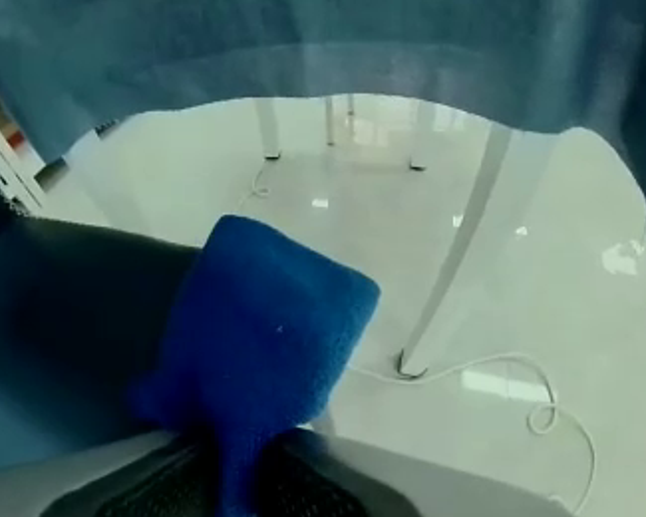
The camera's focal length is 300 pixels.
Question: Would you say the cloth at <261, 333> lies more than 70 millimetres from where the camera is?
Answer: yes

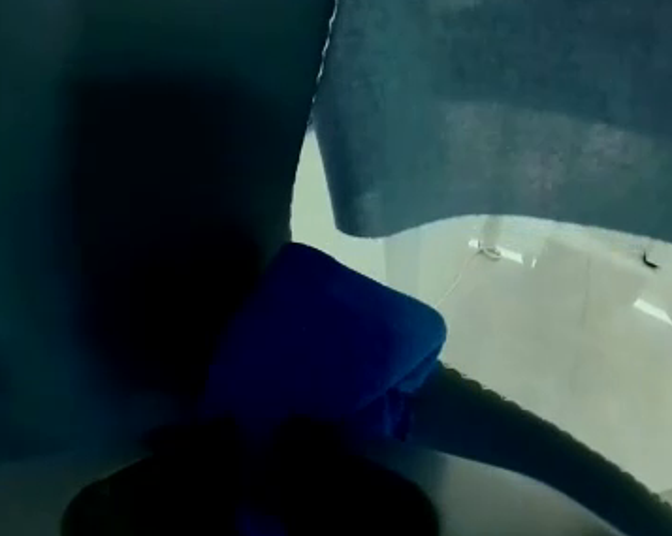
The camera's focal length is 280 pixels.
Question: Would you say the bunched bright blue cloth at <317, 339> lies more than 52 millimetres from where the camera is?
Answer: yes

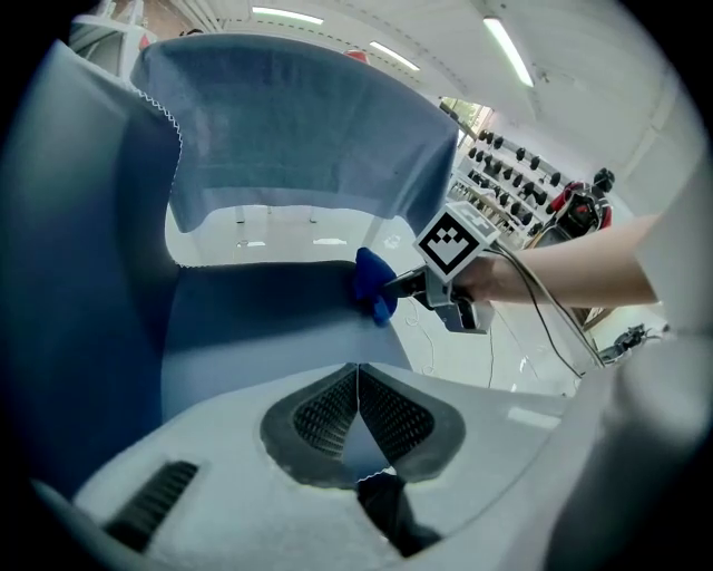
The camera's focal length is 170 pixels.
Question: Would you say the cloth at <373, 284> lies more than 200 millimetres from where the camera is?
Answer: yes

